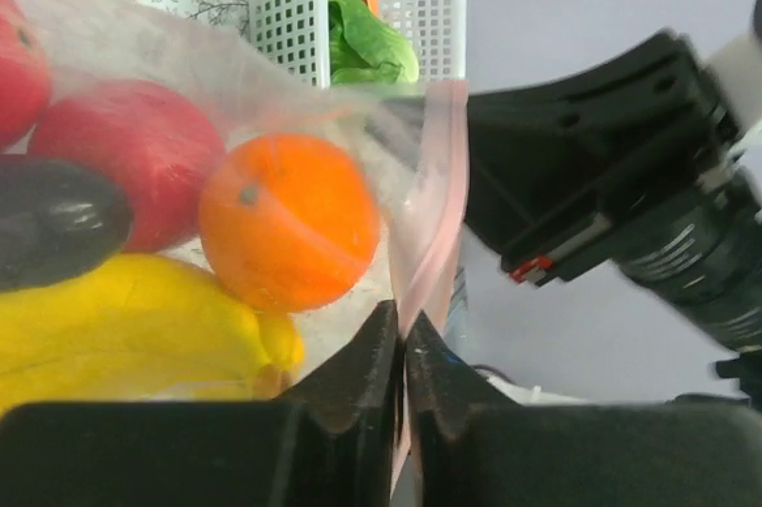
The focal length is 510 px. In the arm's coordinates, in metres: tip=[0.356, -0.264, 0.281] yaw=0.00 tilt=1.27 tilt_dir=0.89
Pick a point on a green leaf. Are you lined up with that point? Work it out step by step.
Green leaf: at (371, 51)
Spot straight below the gripper: left of the image
Offset right in the image ≈ 0.224 m
Offset up in the image ≈ 0.167 m
Image right, in the arm's axes = (cos(yaw), sin(yaw)) = (cos(0.00), sin(0.00)) = (1.000, 0.000)
Image up, in the arm's axes = (-sin(yaw), cos(yaw)) = (0.000, 1.000)
Move = offset right × image right + offset up × image up = 0.224 × (1.000, 0.000) + 0.167 × (0.000, 1.000) = (0.224, 0.167) m
Target = tip + move = (0.356, -0.264) + (0.224, 0.167) = (0.580, -0.097) m
Distance to move = √(0.224² + 0.167²) = 0.279 m
Lined up (within 0.02 m)? 0.279 ≥ 0.02, so no
